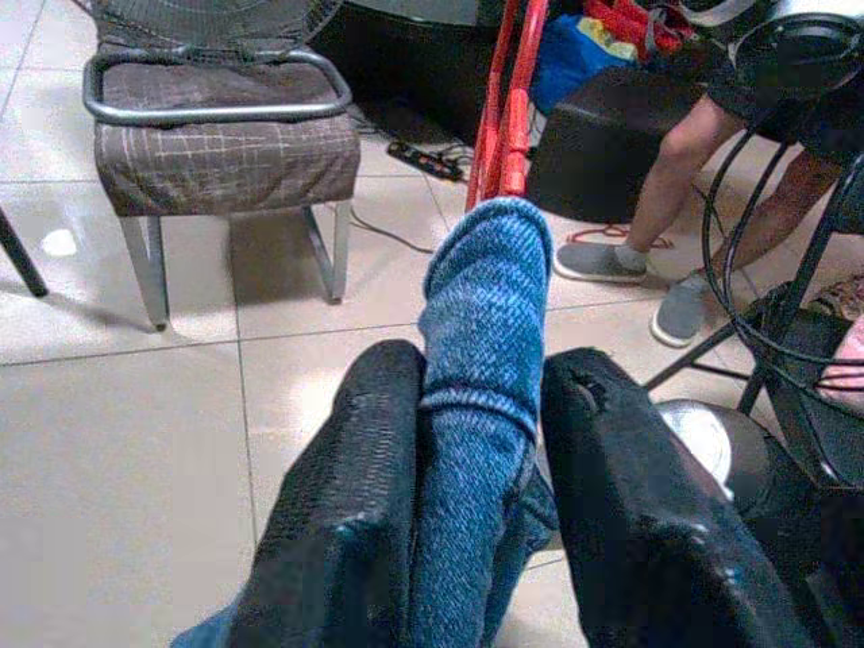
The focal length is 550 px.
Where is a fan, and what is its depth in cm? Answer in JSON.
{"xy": [157, 33], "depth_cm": 85.0}
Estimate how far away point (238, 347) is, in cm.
105.7
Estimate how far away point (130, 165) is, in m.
0.808
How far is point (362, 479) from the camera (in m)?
0.060
